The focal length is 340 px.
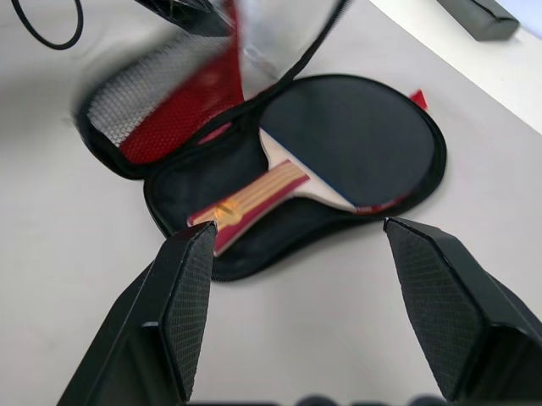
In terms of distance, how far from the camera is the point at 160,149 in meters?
0.24

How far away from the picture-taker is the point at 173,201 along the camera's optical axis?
0.24 meters

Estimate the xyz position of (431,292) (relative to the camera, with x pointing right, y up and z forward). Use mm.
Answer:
(38, -21, 76)

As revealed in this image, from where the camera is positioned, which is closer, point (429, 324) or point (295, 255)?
point (429, 324)

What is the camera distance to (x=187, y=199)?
0.24 metres

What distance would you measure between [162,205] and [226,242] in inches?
2.23

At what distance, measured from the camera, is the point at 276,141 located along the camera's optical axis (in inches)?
11.20

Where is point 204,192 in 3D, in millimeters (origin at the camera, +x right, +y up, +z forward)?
(-46, 8, 248)

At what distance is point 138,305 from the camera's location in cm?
6.4

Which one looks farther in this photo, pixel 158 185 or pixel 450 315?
pixel 158 185

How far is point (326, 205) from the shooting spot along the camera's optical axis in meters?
0.25

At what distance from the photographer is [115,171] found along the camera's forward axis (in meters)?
0.22

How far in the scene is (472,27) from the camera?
494mm

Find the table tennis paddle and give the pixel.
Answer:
(356, 139)

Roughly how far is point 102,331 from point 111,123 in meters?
0.16

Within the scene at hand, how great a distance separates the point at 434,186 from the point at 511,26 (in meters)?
0.37

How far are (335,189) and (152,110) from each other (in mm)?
146

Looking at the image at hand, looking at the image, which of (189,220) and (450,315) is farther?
(189,220)
